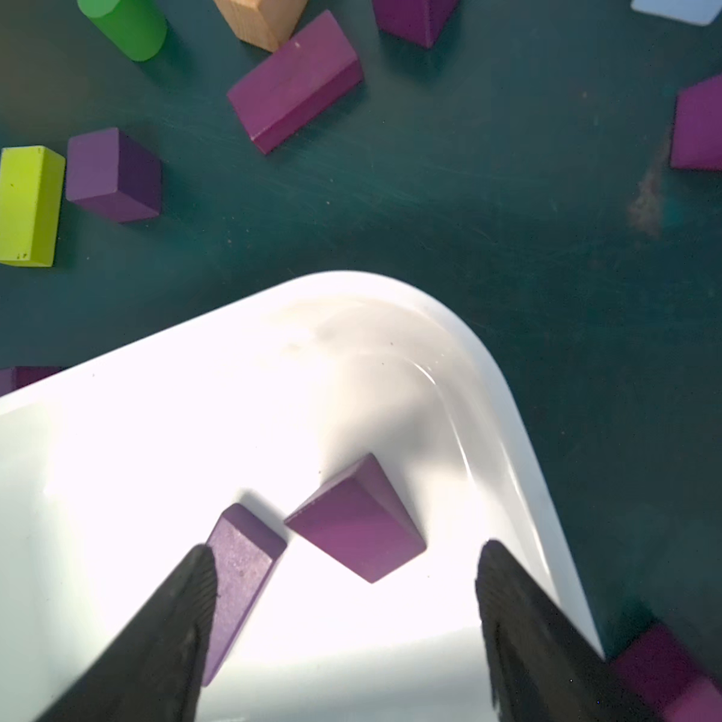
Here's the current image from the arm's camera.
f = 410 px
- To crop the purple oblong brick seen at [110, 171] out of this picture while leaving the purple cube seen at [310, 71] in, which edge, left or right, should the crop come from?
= left
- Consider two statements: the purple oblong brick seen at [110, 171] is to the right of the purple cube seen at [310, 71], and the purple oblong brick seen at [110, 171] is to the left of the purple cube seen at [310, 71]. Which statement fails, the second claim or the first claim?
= the first claim
